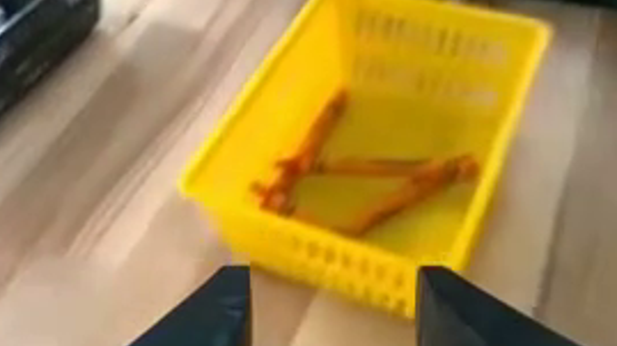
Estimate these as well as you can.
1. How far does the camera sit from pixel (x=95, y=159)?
38.0 centimeters.
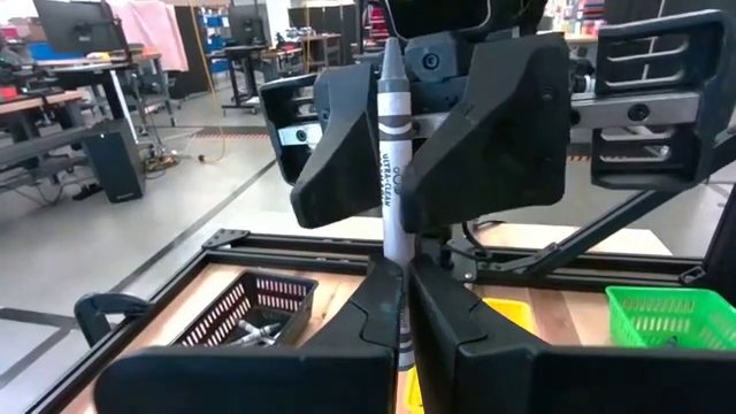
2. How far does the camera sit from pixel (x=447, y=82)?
15.3 centimeters.
